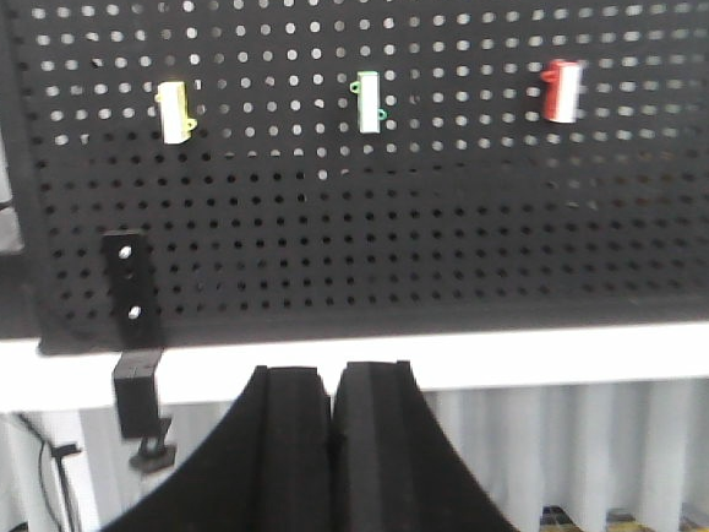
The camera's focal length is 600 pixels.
Farther one, the yellow-and-white switch at pixel 175,113 or the white table at pixel 541,363? The white table
Please tell me the depth of the black clamp at pixel 138,399 as seen from the camera. Answer in millimetres. Don't use digits. Four hundred twenty-three millimetres
Work out whether pixel 468,435 or the black pegboard at pixel 443,229 is the more distant one. Pixel 468,435
Camera distance of the red-and-white switch at pixel 558,90? Answer in millimetres. Don't use digits. Three hundred ninety-eight millimetres
How much farther from the camera is pixel 556,299 than the green-and-white switch at pixel 371,102? Answer in millimetres. Don't use digits. Sixty-three millimetres
What's the camera's distance to pixel 450,119? Answer in millimetres. Don't use digits. Four hundred fifteen millimetres
